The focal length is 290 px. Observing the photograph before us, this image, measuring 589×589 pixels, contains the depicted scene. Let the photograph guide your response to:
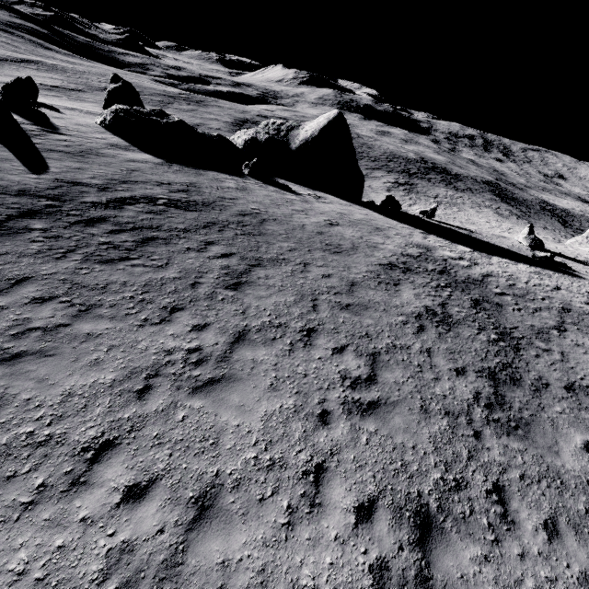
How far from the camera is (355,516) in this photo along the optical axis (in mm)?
5477

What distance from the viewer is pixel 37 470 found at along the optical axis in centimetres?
493

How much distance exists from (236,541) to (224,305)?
5980 millimetres

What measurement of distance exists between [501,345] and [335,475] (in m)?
8.88

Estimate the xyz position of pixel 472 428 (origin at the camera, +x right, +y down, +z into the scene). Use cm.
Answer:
(469, 353, 776)

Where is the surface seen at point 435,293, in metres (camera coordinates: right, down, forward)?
(6.42, -0.06, 13.39)

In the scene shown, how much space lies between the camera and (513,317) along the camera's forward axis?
13266 mm

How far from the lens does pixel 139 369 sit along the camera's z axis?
6.88 meters

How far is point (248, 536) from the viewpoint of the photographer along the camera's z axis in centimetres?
488

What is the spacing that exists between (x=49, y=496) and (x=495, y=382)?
37.4 feet

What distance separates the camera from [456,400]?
8422mm

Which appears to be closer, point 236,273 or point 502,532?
point 502,532

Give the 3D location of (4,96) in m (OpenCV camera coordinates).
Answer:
(-18.56, -12.68, 18.83)

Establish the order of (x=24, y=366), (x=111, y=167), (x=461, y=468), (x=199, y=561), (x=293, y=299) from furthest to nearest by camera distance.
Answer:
(x=111, y=167) > (x=293, y=299) > (x=461, y=468) > (x=24, y=366) > (x=199, y=561)

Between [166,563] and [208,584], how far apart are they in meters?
0.70

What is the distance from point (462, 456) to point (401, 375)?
2381 millimetres

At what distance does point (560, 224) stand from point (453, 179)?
82.3 ft

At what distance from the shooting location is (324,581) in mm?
4652

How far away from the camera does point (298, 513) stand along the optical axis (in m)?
5.31

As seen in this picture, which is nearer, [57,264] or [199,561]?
[199,561]

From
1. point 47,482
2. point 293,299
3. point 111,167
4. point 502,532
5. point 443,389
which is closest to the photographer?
point 47,482

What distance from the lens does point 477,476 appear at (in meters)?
6.70
